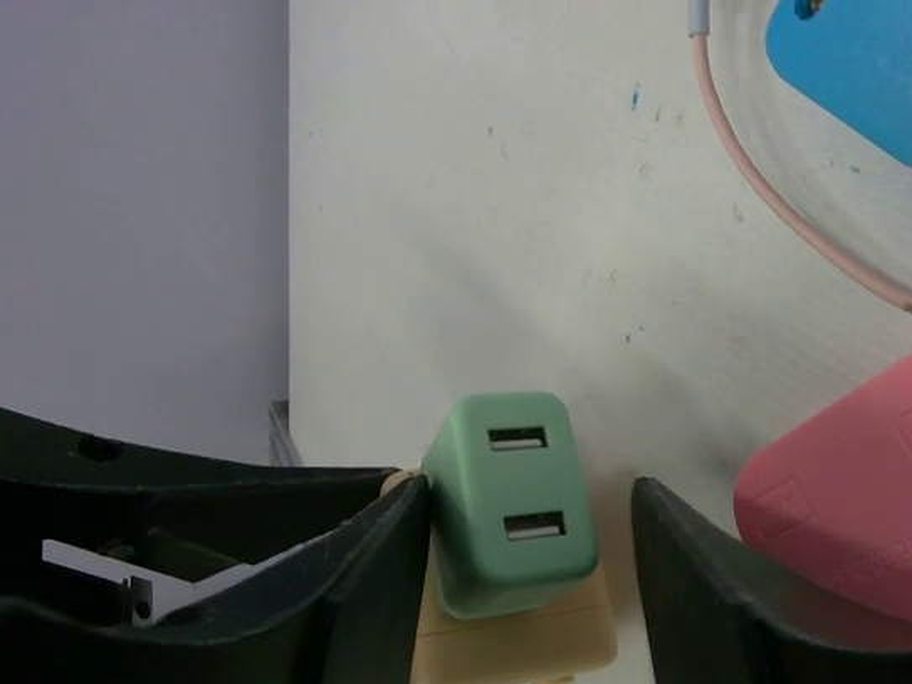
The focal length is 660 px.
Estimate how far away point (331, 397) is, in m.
0.459
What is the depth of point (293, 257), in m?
0.502
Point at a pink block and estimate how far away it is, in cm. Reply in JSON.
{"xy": [911, 499], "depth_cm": 10.8}
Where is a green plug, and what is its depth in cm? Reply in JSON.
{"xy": [514, 541], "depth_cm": 12.4}
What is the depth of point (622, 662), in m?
0.211
